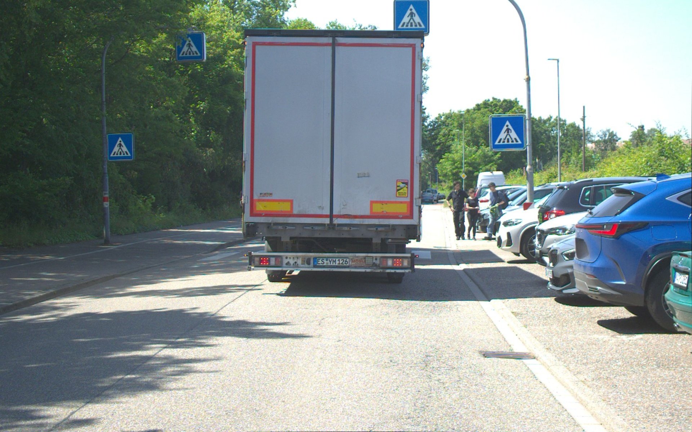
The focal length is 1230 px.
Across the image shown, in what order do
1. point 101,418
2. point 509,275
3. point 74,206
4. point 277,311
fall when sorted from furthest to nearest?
1. point 74,206
2. point 509,275
3. point 277,311
4. point 101,418

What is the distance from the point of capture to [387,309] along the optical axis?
16732 millimetres

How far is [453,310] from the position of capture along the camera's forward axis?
659 inches

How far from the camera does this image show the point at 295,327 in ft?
44.7

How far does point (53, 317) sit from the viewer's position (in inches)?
625

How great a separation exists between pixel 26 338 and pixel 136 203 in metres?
34.5

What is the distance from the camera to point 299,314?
15.2m

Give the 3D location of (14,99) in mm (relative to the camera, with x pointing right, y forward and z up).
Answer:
(-8512, 31972, 2899)

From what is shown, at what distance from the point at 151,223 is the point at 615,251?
33.9m

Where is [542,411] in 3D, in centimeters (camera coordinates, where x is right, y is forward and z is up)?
(143, 887, -143)

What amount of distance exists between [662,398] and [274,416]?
2925 mm

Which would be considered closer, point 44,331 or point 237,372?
point 237,372

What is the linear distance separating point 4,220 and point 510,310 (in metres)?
21.3

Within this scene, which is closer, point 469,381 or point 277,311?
point 469,381

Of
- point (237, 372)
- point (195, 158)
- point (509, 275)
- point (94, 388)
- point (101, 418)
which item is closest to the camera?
point (101, 418)

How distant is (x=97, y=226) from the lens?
38060 millimetres

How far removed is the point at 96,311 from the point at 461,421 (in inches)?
354

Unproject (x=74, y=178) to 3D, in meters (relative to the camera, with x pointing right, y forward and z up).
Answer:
(-7.73, 35.45, 0.96)

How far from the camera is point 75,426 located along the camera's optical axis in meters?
7.91

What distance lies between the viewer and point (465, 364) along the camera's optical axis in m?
11.2

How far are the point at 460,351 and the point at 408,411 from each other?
350 centimetres

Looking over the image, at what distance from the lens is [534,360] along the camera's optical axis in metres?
11.7

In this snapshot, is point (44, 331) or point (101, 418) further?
point (44, 331)
